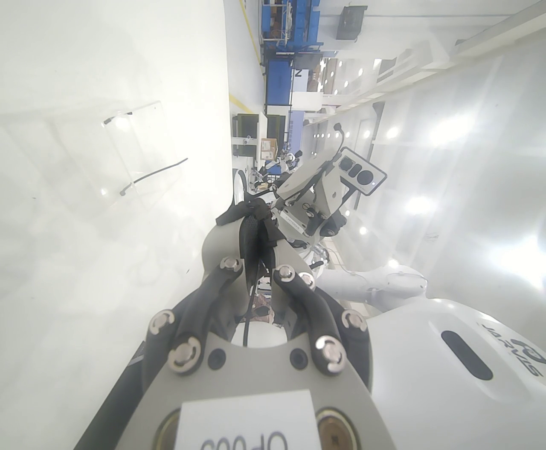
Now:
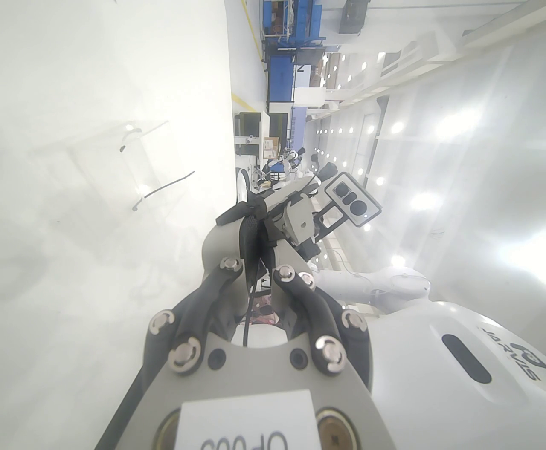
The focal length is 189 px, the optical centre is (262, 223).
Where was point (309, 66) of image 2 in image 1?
[306, 71]
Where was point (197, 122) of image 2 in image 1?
[193, 112]
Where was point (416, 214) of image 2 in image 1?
[411, 218]
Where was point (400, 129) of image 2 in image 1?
[395, 134]
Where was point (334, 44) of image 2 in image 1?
[331, 50]
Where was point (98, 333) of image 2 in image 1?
[79, 324]
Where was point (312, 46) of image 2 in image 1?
[309, 51]
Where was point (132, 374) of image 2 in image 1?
[117, 371]
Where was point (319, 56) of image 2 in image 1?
[317, 61]
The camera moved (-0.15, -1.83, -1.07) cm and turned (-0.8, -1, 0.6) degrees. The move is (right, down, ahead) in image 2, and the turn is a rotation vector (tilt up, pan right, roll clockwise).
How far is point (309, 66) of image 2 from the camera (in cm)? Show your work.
In image 1: (306, 71)
Lens distortion: small
Without the rotation = (306, 71) rotated by (0.8, 1, -0.6) degrees = (308, 65)
Disparity in x = 308 − 309 = -1 px, too small to triangulate
Estimated depth ≈ 513.6 cm
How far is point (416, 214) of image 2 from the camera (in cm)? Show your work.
In image 1: (411, 218)
Lens distortion: small
Without the rotation = (411, 218) rotated by (0.8, 1, -0.6) degrees = (416, 214)
Disparity in x = 416 − 416 = 0 px, too small to triangulate
Estimated depth ≈ 449.3 cm
